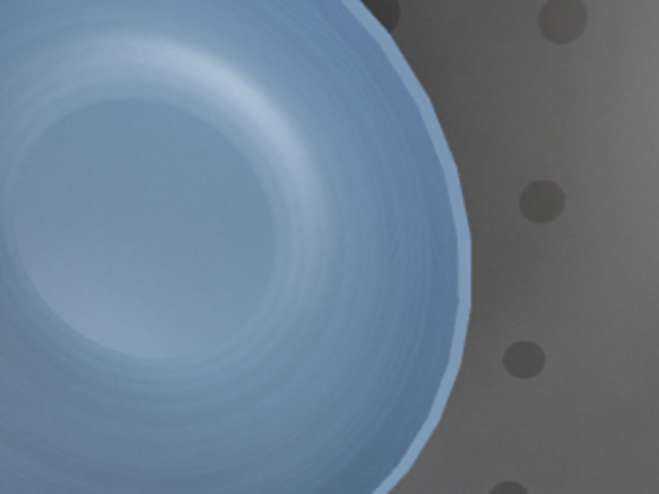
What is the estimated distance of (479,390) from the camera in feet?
0.858

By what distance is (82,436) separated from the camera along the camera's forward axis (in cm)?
26.9

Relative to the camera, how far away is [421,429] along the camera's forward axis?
0.717 ft

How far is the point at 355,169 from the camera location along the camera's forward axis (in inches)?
9.12

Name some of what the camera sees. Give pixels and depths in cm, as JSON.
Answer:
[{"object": "bowl", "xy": [99, 223], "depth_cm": 25.7}]

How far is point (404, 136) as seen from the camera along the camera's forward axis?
21.0cm

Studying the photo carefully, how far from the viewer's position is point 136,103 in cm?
24.5

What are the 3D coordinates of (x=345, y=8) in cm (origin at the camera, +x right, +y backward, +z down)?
(0.4, -19.2, -5.2)

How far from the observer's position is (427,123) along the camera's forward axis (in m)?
0.196

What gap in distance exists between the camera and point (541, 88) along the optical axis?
23.3cm
